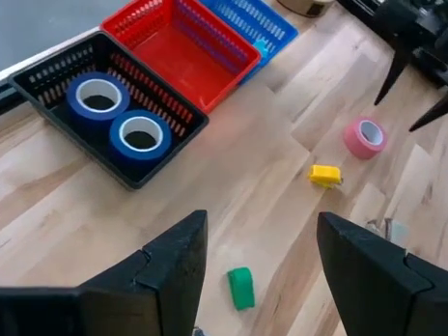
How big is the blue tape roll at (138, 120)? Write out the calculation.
True size ≈ 6.2 cm
Edges: (109, 138), (171, 138)
Size in the image = 171 - 109 = 62 px
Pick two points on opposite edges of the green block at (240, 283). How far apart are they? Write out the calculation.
True size ≈ 3.8 cm
Edges: (238, 268), (245, 308)
Size in the image = sqrt((245 - 238)^2 + (308 - 268)^2) = 41 px
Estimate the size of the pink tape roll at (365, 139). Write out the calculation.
True size ≈ 5.6 cm
Edges: (354, 121), (375, 154)
Size in the image = sqrt((375 - 354)^2 + (154 - 121)^2) = 39 px
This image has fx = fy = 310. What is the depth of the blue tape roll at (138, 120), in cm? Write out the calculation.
Depth = focal length * true size / size in the image = 310 * 6.2 / 62 = 31.0 cm
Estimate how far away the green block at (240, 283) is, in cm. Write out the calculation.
Depth = focal length * true size / size in the image = 310 * 3.8 / 41 = 28.7 cm
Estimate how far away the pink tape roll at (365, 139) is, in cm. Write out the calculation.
Depth = focal length * true size / size in the image = 310 * 5.6 / 39 = 44.5 cm
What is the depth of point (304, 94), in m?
0.486
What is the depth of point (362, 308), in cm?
7.7
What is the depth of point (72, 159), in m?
0.319
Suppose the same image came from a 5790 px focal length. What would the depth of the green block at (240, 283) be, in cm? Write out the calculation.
Depth = focal length * true size / size in the image = 5790 * 3.8 / 41 = 536.6 cm
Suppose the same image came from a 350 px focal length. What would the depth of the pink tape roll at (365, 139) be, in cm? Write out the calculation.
Depth = focal length * true size / size in the image = 350 * 5.6 / 39 = 50.3 cm
